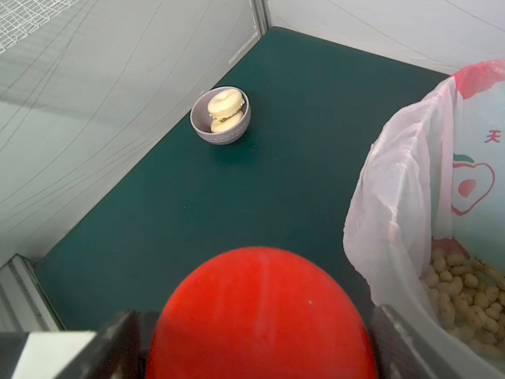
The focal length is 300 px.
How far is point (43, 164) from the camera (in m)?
0.559
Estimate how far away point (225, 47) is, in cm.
78.1
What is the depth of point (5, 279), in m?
0.544
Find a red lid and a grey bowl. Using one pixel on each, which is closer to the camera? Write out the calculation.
Red lid: at (260, 359), depth ≈ 8.0 cm
Grey bowl: at (200, 117), depth ≈ 60.7 cm
Depths: 8.0 < 60.7
Closer: red lid
